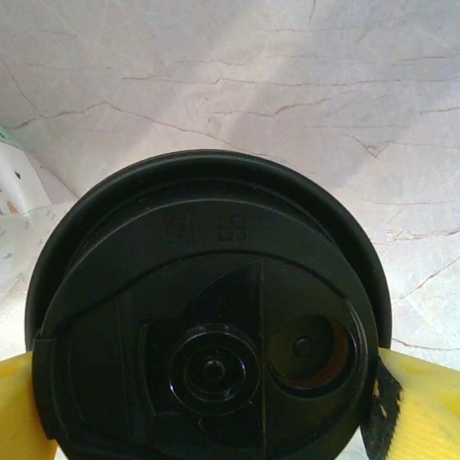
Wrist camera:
1. my fingertips and the takeout coffee seen at column 208, row 323, less than 1.1 cm apart?
No
